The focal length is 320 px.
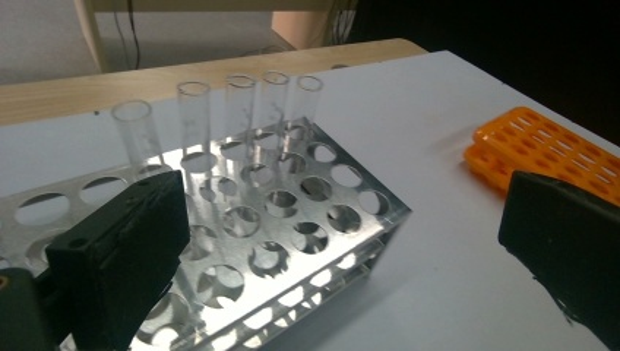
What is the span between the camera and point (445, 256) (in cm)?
25.8

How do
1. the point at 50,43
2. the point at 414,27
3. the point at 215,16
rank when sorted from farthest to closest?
the point at 215,16, the point at 50,43, the point at 414,27

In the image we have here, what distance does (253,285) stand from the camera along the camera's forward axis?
132 mm

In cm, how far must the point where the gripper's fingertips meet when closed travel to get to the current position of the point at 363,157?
22.2

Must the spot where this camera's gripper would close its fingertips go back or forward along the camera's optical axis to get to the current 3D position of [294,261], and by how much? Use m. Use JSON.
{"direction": "forward", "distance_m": 0.033}

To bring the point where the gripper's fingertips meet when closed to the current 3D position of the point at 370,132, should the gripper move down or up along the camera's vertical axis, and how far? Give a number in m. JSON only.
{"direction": "up", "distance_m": 0.051}

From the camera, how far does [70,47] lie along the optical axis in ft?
5.331

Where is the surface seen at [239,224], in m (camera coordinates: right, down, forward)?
(-0.034, 0.023, 0.152)

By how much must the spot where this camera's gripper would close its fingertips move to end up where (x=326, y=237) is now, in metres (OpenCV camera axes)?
(-0.002, 0.029, 0.045)

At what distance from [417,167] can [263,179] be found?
0.211 m

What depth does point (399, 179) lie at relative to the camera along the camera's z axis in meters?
0.315

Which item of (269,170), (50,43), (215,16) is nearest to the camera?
(269,170)

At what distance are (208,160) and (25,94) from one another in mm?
287

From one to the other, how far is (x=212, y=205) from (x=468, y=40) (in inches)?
50.05

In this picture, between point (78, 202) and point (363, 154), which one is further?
point (363, 154)

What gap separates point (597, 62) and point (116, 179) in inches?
46.14

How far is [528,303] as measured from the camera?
0.792 ft

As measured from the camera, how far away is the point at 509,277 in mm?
256

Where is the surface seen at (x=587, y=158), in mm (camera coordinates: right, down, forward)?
(286, -18, 325)

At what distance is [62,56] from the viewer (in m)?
1.554

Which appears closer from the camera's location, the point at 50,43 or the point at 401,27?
the point at 401,27

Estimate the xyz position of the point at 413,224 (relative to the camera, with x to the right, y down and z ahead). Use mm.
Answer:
(90, 42, 276)

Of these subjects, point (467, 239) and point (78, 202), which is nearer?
point (78, 202)

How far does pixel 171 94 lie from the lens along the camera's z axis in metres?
0.373

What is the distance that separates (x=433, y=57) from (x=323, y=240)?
528 mm

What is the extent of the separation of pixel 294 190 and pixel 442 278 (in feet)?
0.483

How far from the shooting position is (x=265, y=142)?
0.197 metres
